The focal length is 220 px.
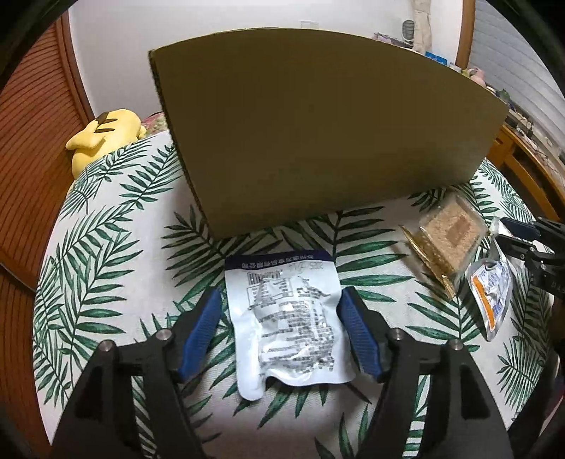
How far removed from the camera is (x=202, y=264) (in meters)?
0.14

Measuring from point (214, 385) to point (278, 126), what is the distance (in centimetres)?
13.5

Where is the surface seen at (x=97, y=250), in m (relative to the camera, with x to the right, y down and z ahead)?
(-0.163, 0.014, 0.141)

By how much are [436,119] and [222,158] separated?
5.41 inches

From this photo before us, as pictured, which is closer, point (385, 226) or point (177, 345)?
point (177, 345)

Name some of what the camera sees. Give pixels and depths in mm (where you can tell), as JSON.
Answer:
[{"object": "yellow plush toy", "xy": [102, 134]}, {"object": "brown cardboard box", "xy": [318, 127], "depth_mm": 94}, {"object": "slatted wooden door", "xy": [31, 141]}, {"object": "white foil snack pouch", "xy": [289, 317], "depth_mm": 99}]

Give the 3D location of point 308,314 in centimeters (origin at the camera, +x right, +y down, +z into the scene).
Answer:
(1.3, 3.8, 10.0)

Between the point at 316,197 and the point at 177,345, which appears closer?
the point at 177,345

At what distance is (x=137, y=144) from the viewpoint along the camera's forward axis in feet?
0.79

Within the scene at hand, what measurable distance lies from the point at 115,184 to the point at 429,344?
0.30 m

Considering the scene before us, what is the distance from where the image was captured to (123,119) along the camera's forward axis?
0.62 m

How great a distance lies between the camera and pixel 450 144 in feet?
0.42

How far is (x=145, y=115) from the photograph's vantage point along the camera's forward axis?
1.41 metres

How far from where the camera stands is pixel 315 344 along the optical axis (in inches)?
3.60

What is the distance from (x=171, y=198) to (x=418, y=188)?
225 mm

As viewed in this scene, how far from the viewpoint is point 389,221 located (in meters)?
0.16

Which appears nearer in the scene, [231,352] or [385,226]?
[231,352]

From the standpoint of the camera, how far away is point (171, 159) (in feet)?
0.69
